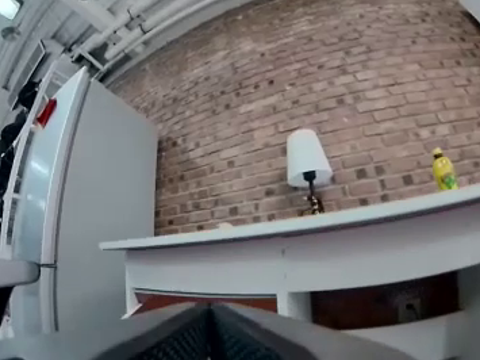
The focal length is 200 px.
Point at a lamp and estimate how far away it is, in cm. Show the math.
Pixel: (308, 168)
Edges: (287, 171), (330, 171)
Size in the image = 330 − 287 = 43 px
True size ≈ 14.4 cm
Depth = focal length × true size ÷ size in the image = 200 × 14.4 ÷ 43 = 67.0 cm
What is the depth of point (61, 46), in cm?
155.4
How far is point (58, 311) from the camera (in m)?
0.528
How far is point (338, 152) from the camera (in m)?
0.757
